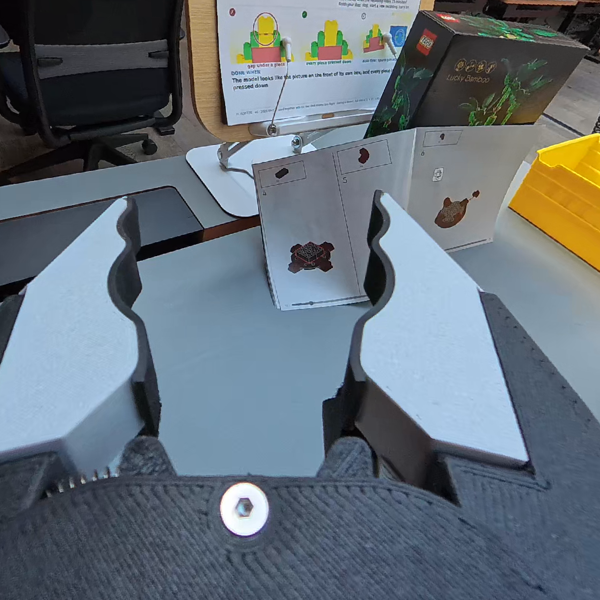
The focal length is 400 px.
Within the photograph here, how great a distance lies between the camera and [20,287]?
380 millimetres

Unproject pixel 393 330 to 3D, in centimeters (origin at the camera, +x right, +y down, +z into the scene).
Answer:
(1.8, 0.5, 8.5)

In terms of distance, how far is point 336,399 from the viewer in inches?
15.52

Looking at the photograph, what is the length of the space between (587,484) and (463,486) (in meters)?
0.017

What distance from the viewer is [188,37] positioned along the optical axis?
1.060 ft

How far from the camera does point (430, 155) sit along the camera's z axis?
1.503ft

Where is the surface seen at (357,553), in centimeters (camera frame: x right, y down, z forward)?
(0.6, 2.8, 5.3)

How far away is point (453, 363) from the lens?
0.261ft

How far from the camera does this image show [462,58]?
0.376m

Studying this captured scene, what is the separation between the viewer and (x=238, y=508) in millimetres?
57

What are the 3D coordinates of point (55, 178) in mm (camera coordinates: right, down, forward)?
(-317, -158, 464)

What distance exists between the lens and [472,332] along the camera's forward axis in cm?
8.5

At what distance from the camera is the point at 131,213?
11.4cm

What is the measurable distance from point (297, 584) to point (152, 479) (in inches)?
0.83
